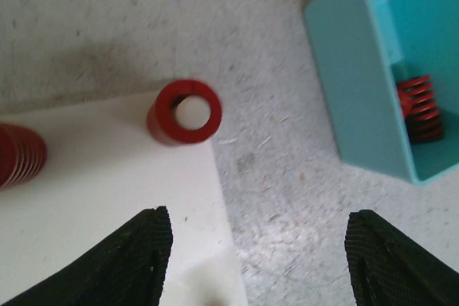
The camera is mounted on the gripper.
- To get my fingers lined up with the blue bin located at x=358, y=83, which way and how far do I move sideways? Round it. Spell it out.
- Six centimetres to the right
- Report the distance the red spring lies ahead of the fingertips along the gripper's heading. Round it. Spell it out.
- Sixteen centimetres
- Are you pointing at the white base plate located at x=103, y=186 closely enough that the miss is under 4 centimetres? Yes or no?
- No
- Would a move to the left bring the gripper in line with the red spring? Yes or no?
- No
- How much does the wrist need to advance for the fingertips to be even with the white base plate? Round it. Spell it out.
- Six centimetres
